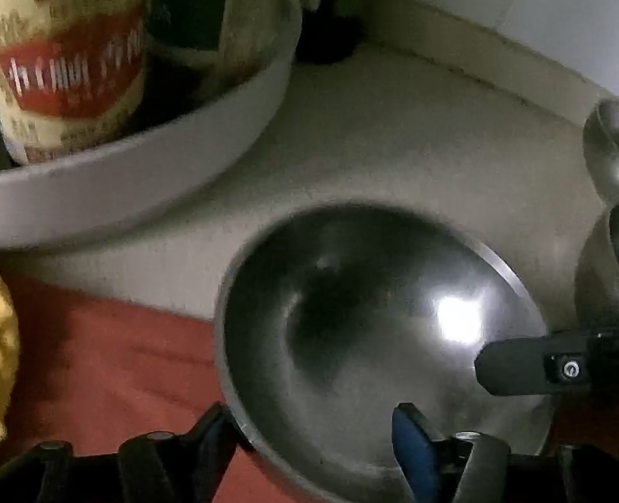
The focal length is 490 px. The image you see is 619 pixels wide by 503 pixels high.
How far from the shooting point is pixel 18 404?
160 millimetres

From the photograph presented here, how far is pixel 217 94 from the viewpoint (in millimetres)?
215

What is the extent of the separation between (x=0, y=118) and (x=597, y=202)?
14.61 inches

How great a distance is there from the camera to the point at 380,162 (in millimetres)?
285

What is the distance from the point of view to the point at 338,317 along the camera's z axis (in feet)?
0.565

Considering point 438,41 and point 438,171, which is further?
point 438,41

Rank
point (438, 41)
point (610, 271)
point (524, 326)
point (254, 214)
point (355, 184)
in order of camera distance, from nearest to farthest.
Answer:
1. point (524, 326)
2. point (610, 271)
3. point (254, 214)
4. point (355, 184)
5. point (438, 41)

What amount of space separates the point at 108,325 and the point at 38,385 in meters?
0.039

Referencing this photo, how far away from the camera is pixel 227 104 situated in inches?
8.03

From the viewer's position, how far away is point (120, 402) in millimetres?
172

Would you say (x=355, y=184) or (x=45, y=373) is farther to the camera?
(x=355, y=184)

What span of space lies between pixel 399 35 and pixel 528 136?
13.1 cm

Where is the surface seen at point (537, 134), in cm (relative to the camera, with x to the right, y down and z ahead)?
(18.0, -9.7, 35.3)

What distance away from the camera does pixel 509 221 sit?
0.281m

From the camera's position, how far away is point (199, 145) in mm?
206

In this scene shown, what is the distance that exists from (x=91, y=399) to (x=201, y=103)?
13.8 centimetres

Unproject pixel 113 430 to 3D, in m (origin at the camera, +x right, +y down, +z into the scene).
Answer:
(-0.075, 0.066, 0.164)

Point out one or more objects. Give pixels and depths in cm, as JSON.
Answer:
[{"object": "steel bowl", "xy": [373, 342], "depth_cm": 17.4}]
